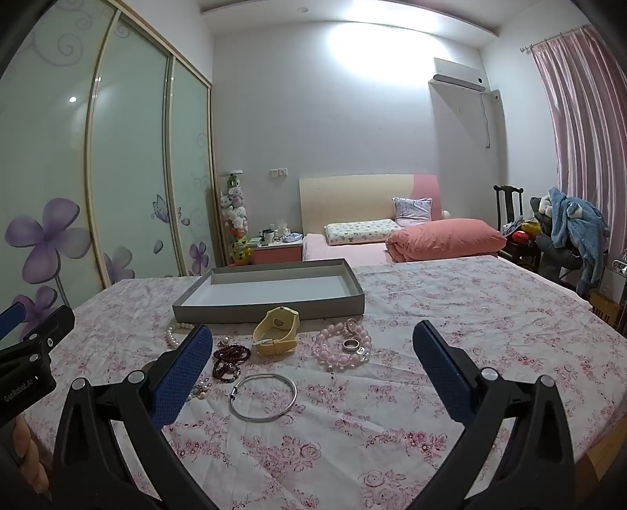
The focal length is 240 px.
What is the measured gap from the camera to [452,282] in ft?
1.435

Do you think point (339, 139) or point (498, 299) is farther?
point (339, 139)

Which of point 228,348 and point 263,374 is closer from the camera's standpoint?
point 263,374

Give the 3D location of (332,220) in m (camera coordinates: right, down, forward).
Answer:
(0.186, -0.332, 2.315)

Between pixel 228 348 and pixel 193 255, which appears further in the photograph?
pixel 193 255

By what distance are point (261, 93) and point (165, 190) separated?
1.441 meters

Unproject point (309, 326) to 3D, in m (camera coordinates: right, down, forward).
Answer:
(-0.006, 0.107, 0.348)

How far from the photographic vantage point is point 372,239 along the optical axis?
6.312ft

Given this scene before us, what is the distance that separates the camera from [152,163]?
125.8 centimetres

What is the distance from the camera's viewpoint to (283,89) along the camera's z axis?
2051mm

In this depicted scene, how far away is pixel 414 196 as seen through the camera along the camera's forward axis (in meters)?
2.255

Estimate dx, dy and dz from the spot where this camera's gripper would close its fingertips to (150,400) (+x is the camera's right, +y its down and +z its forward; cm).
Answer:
(-5.3, 1.0, -7.6)

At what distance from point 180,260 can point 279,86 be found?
6.359 ft

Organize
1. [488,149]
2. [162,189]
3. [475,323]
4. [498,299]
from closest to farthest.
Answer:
1. [475,323]
2. [498,299]
3. [162,189]
4. [488,149]

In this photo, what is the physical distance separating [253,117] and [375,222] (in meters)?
1.612

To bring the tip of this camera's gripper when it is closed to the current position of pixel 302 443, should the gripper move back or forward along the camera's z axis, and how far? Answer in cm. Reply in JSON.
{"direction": "forward", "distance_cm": 2.9}

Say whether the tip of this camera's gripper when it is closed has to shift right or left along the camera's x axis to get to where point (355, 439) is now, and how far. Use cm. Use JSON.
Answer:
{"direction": "right", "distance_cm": 3.5}

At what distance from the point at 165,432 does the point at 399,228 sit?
6.792ft

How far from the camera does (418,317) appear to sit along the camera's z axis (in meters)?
0.336

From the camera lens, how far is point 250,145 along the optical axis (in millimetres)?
2197

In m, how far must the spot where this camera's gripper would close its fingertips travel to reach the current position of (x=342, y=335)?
0.208

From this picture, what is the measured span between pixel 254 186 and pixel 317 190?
0.627m

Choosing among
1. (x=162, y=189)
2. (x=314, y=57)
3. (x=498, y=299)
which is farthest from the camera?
(x=314, y=57)

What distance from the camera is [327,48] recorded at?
191.3 cm

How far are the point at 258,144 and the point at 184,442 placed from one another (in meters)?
2.447

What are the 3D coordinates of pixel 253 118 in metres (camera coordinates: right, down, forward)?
(-0.606, -1.382, 2.125)

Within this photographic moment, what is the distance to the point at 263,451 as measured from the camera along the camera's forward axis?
15.0cm
